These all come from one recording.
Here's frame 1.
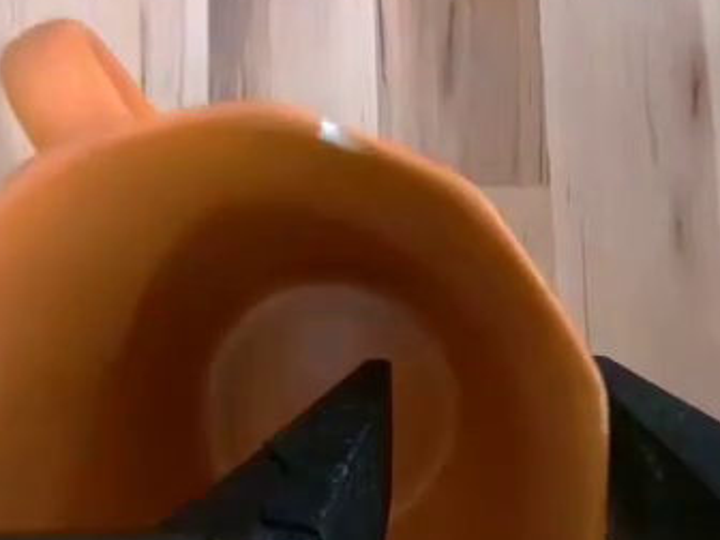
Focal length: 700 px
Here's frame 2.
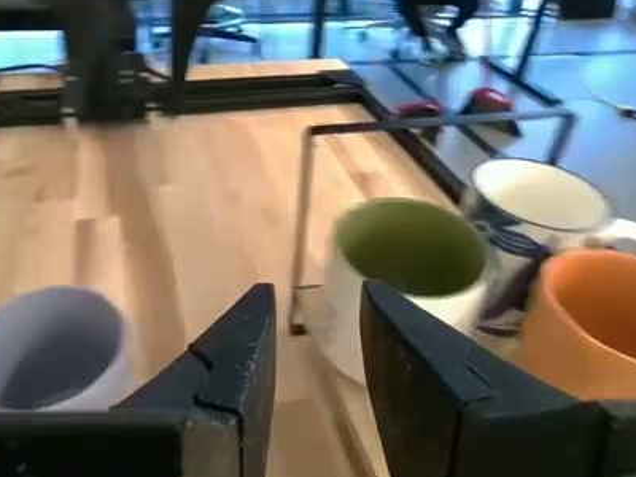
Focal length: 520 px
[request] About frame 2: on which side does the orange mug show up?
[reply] right
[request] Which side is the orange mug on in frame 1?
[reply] left
